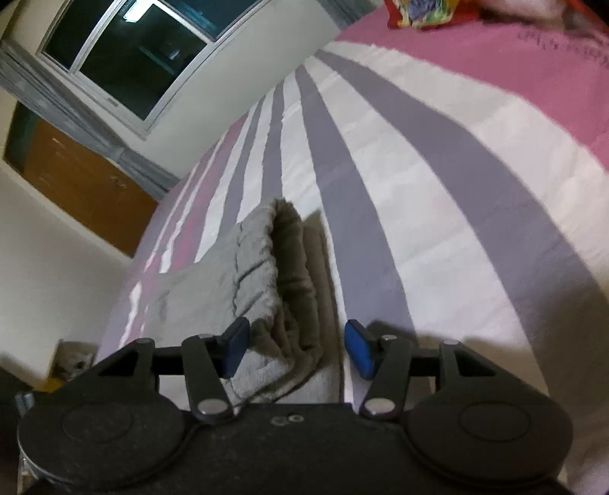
please estimate depth for the pants located at [267, 274]
Report lengths in mm.
Roughly 155 mm.
the point at [94, 288] or the point at [528, 177] nearer to camera
The closer one is the point at [528, 177].
Which object lies further away from the lens, the point at [472, 245] or the brown door located at [84, 190]?
Probably the brown door located at [84, 190].
Measure the straight-line distance from the brown door located at [84, 190] to the pants located at [267, 274]. Report lengths in mm.
~2650 mm
